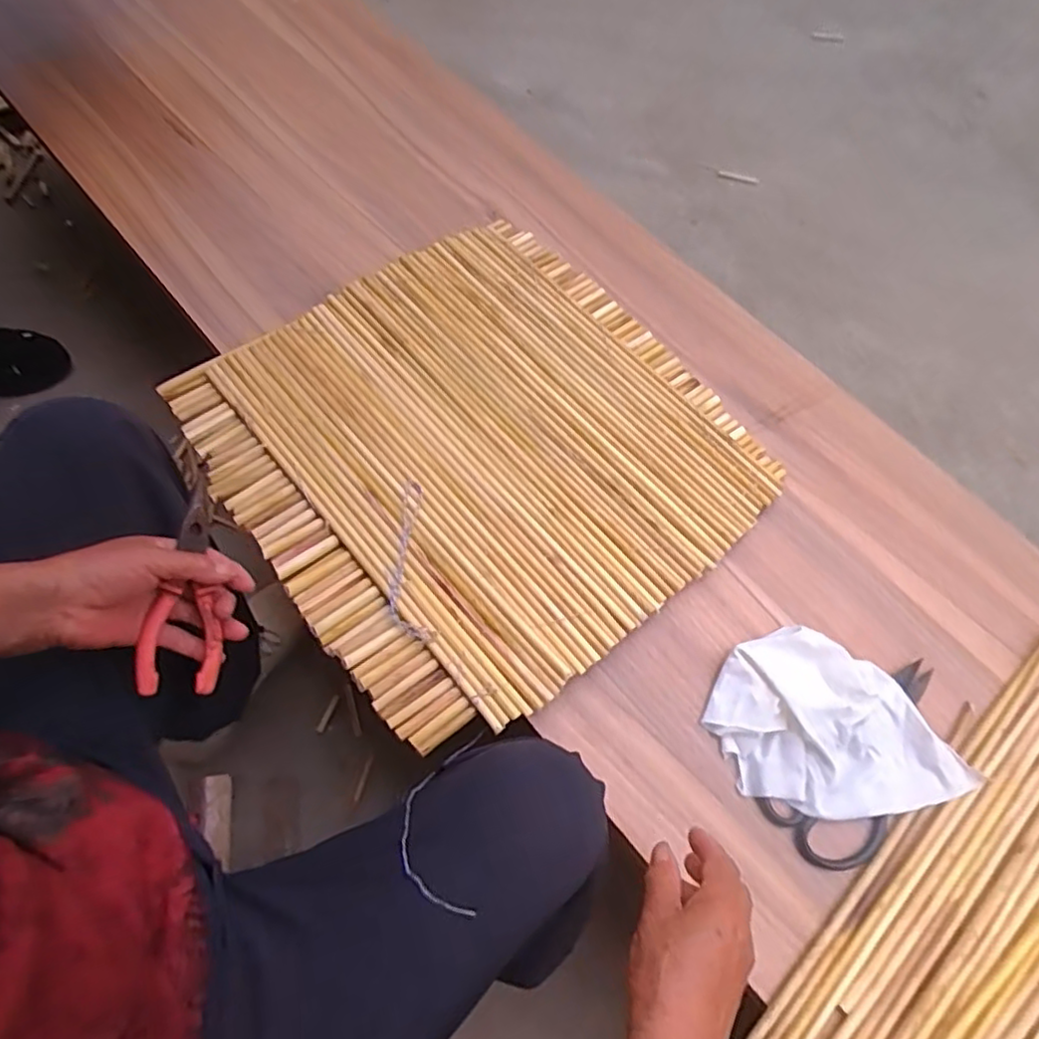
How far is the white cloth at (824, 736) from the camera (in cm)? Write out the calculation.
Opposite edges: (702, 715), (980, 784)
Actual span ≈ 24.0 cm
Span in the image = √((980 − 702)² + (784 − 715)²) = 286 px
Focal length ≈ 650 px
Depth = focal length × actual span / span in the image = 650 × 24.0 / 286 = 54.5 cm
